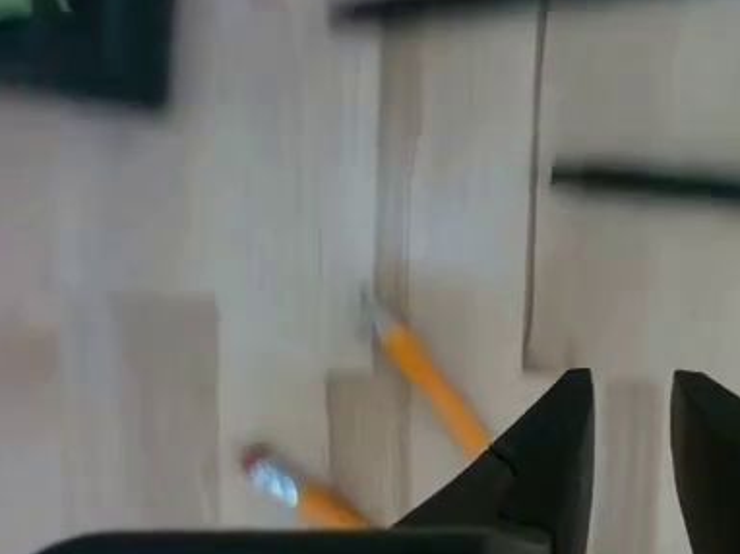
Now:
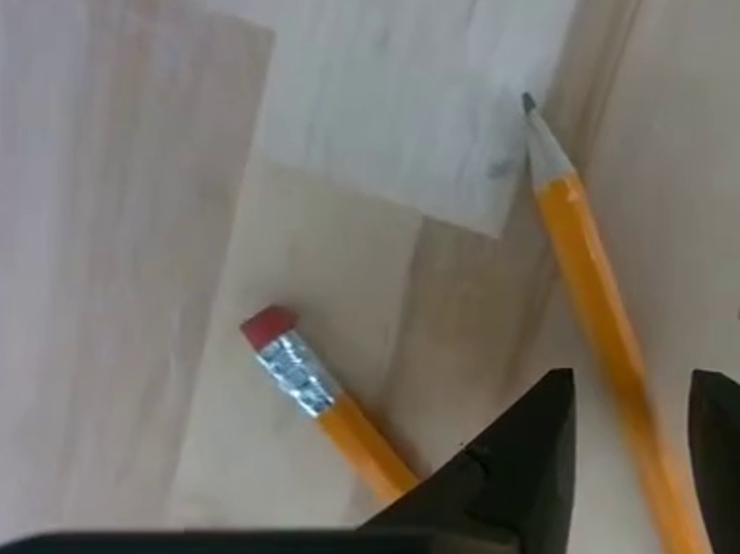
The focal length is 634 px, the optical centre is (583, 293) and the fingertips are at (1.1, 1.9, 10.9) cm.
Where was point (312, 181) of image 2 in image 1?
[259, 367]
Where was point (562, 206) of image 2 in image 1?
[401, 344]
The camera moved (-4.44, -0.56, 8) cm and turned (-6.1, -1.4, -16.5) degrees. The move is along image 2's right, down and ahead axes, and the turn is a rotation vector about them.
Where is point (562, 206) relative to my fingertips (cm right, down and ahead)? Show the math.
Same point in image 1: (401, 344)
Lens distortion: small
Corrected for the turn = (401, 344) rotated by (6.1, 1.4, 16.5) degrees = (420, 226)
Parallax in x = 420 - 562 = -142 px
Pixels from centre = 420 - 583 = -163 px
Depth = (focal length * move right - pixels from centre * move ahead) / parallax = (634 * (-4.44) - (-163) * 8) / (-142) = (-2814.96 - (-1304)) / (-142) = -1510.96 / (-142) = 10.6 cm
Right of the camera = (x - centre x) * depth / focal length = (562 - 583) * 10.6 / 634 = -0.4 cm
Down from the camera = (y - centre y) * depth / focal length = (206 - 293) * 10.6 / 634 = -1.5 cm
From the fingertips = (right, down, depth) - fingertips = (-0.4, -1.5, 10.6) - (1.1, 1.9, 10.9) = (-1.5, -3.4, -0.3) cm
Between the fingers? no
